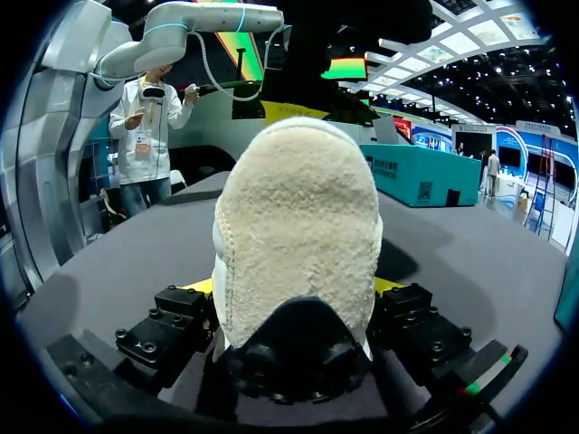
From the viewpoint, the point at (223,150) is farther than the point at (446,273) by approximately 2288 millimeters.
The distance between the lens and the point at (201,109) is 2280 millimeters.
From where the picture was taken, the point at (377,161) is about 536 millimeters away.
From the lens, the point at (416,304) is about 63 millimeters away.
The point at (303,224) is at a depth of 61 millimeters.
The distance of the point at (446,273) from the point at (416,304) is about 152 millimeters.
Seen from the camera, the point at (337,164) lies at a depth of 62 millimeters.
